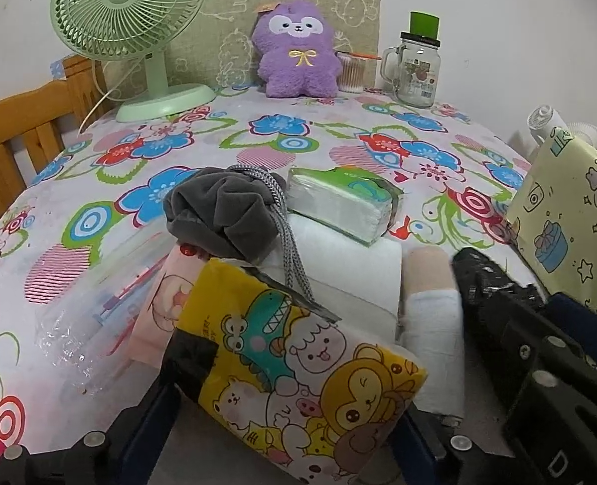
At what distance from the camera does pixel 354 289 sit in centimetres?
12.9

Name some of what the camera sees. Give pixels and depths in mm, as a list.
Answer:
- cartoon tissue pack [297, 377]: 77 mm
- pouch [222, 216]: 120 mm

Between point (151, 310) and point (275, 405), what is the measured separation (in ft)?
0.228

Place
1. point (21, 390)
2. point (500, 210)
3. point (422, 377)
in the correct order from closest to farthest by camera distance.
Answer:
point (422, 377) < point (21, 390) < point (500, 210)

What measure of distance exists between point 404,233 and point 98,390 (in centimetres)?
19.7

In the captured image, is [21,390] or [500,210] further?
[500,210]

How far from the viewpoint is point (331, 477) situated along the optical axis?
0.070m

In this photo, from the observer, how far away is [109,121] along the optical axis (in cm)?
43.0

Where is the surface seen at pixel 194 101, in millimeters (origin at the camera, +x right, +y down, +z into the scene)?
(-155, -229, 433)

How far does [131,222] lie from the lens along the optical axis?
0.198m

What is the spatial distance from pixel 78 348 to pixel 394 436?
0.134 metres

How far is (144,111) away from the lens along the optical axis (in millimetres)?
402

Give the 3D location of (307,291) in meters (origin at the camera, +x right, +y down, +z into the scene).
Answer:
(0.003, 0.019, 0.118)

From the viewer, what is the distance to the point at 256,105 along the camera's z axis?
0.427 meters

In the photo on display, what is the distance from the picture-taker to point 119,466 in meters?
0.050

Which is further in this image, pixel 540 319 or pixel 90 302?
pixel 90 302

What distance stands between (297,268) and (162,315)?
0.193 ft

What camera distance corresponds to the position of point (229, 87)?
0.541 metres
